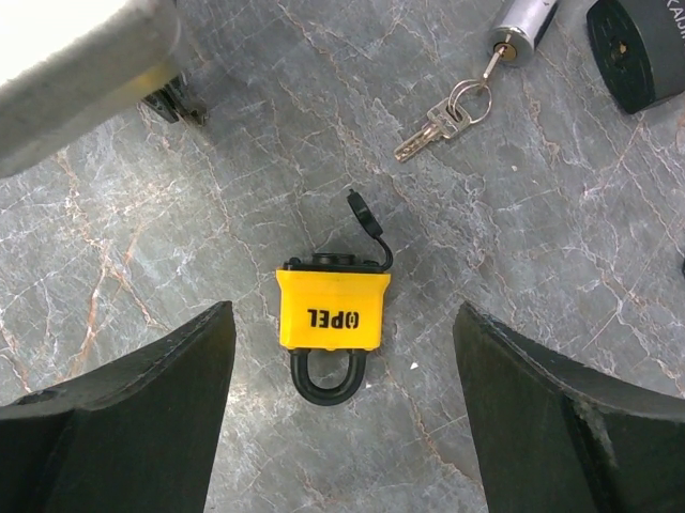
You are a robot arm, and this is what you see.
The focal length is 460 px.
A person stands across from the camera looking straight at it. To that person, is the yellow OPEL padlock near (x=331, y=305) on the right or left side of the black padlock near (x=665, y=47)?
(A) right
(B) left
(A) right
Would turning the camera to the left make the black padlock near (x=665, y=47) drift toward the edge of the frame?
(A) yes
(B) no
(A) yes
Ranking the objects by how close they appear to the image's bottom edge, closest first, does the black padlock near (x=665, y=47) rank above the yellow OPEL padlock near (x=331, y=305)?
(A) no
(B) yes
(A) no
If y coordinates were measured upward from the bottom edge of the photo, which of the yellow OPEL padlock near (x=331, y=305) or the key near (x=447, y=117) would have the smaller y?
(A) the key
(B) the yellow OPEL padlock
(B) the yellow OPEL padlock
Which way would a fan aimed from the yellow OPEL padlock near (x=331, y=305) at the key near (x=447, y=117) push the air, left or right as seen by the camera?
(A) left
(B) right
(B) right
